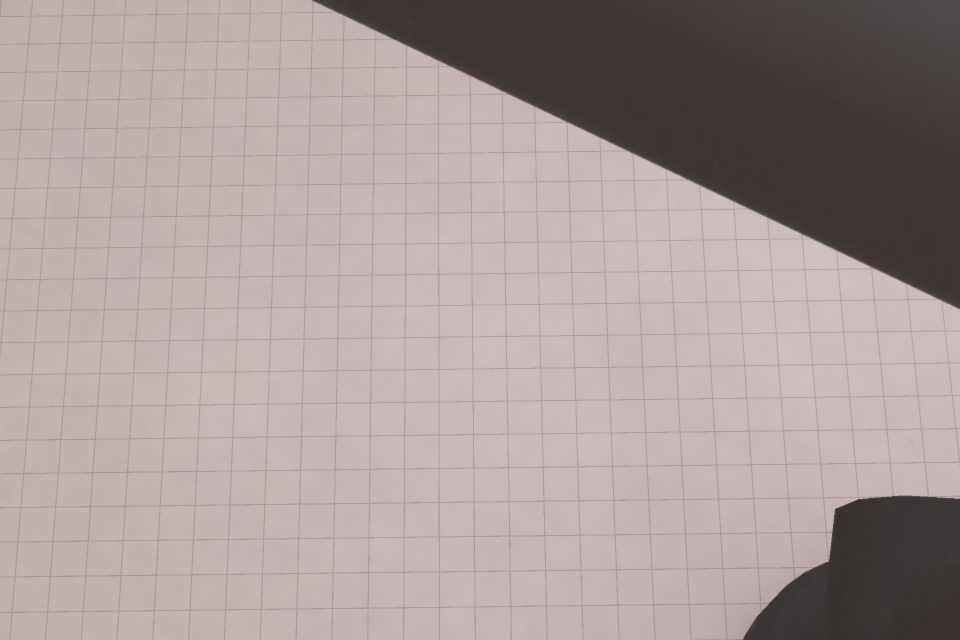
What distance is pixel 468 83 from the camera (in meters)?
0.621

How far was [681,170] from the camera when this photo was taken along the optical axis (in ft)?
0.893

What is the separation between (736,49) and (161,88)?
1.341 ft

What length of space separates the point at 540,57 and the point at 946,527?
21.4 centimetres

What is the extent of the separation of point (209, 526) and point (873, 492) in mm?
229

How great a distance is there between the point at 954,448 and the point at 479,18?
0.357 metres

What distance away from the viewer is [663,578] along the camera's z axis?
55.8 centimetres

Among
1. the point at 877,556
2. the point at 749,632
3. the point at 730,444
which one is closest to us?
the point at 877,556

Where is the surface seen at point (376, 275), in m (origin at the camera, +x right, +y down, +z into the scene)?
(-0.038, -0.016, 0.595)

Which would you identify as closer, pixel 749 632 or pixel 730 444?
pixel 749 632

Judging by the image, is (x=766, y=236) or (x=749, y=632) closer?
(x=749, y=632)

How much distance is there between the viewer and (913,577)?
0.422m

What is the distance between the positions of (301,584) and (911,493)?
212 mm

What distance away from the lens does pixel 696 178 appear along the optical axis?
27.2cm

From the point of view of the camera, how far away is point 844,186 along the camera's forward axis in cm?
24.6

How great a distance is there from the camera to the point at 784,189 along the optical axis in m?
0.255

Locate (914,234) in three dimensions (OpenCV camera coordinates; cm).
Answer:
(6.5, -1.3, 24.4)

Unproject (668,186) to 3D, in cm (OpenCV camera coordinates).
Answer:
(7.0, -4.9, 60.6)

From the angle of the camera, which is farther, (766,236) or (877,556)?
(766,236)

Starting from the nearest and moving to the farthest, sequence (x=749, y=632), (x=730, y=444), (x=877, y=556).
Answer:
(x=877, y=556)
(x=749, y=632)
(x=730, y=444)

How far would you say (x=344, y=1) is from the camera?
29.0cm

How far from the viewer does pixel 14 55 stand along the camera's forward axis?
626mm
